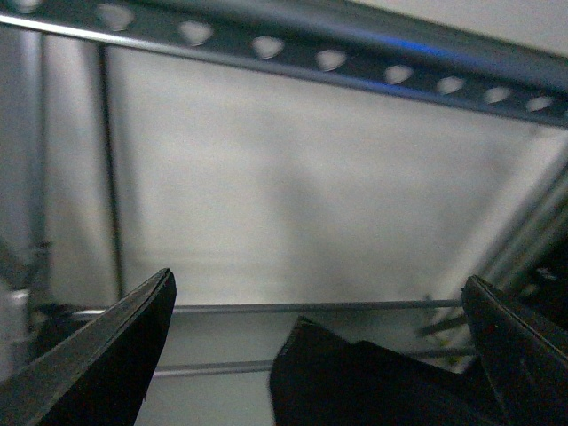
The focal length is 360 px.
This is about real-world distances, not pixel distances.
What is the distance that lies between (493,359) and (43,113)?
0.86 meters

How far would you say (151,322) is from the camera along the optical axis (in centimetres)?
8.3

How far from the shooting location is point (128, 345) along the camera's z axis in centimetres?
7.4

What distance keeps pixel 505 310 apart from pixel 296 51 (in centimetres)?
25.4

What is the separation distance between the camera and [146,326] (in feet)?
0.27

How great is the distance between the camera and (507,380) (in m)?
0.08

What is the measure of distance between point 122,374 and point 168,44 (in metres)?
0.26

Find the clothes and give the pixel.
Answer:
[372,382]

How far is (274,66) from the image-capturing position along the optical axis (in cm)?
28.7

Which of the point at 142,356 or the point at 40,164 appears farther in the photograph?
the point at 40,164

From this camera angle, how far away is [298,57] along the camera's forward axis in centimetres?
28.4

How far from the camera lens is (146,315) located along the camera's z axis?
80 mm

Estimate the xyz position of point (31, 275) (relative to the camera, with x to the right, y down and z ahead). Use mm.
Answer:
(-512, 117, 712)

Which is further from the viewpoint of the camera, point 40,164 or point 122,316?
point 40,164

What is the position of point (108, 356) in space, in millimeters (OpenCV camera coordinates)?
(-34, 27, 67)

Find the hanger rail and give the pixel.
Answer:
[356, 59]

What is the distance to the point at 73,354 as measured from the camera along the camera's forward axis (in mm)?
65

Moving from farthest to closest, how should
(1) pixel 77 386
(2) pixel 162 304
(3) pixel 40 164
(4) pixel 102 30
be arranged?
(3) pixel 40 164 > (4) pixel 102 30 > (2) pixel 162 304 > (1) pixel 77 386
